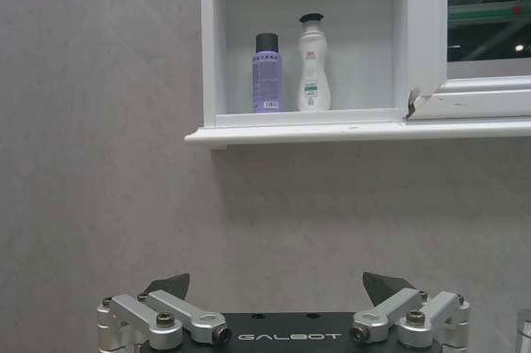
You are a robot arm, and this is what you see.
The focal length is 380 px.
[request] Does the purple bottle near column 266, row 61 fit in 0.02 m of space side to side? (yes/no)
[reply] No.
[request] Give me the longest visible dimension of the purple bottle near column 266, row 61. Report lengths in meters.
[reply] 0.119 m.
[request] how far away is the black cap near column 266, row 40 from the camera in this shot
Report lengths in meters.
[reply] 0.558 m.
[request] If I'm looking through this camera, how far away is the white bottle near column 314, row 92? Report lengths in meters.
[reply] 0.546 m.
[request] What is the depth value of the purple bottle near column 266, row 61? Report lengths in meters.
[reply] 0.554 m.
